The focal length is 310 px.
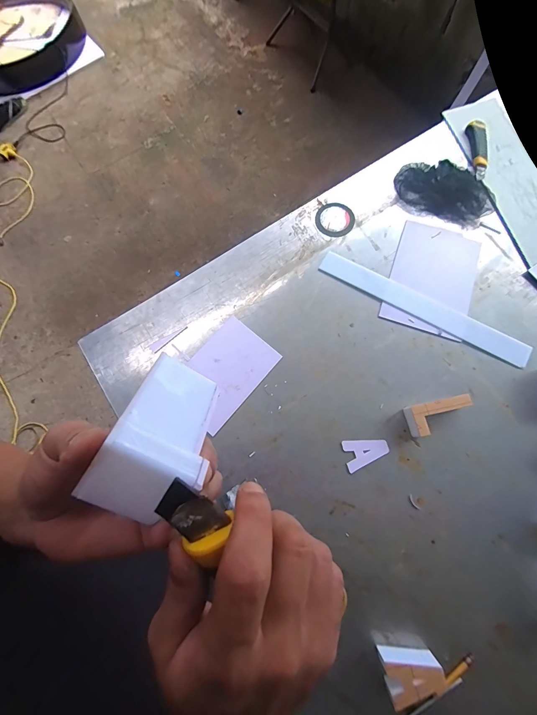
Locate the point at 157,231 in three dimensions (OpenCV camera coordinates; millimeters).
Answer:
(-600, -681, 1694)

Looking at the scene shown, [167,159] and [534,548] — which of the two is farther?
[167,159]

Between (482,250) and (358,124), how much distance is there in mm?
1503

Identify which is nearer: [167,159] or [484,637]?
[484,637]

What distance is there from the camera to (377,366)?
642mm

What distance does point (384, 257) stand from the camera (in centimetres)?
70.7

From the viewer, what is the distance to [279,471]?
1.921 feet

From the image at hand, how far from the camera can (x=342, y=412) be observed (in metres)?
0.617

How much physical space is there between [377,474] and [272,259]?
496mm

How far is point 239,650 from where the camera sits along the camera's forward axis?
0.432ft

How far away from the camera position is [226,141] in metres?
1.837

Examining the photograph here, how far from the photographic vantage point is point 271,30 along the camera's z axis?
200.8 cm

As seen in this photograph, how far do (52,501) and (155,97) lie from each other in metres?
2.561

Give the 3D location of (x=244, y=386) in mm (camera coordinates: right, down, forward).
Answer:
(-48, 59, 631)

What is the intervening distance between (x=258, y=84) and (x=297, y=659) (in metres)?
2.586

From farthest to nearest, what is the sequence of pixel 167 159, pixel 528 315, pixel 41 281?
pixel 167 159
pixel 41 281
pixel 528 315

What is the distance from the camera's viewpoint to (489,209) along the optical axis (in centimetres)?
71.1

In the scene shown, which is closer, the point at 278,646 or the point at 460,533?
the point at 278,646

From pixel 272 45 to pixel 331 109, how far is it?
27.16 inches

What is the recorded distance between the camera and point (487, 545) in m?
0.554

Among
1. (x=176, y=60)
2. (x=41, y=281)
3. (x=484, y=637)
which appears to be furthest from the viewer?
(x=176, y=60)

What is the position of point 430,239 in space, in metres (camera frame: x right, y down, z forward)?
(0.366, -0.267, 0.709)

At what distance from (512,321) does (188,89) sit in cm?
229.7
